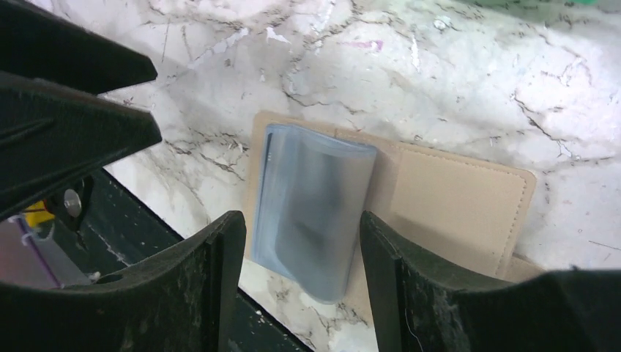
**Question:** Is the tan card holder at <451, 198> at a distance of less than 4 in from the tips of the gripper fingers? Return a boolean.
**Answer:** true

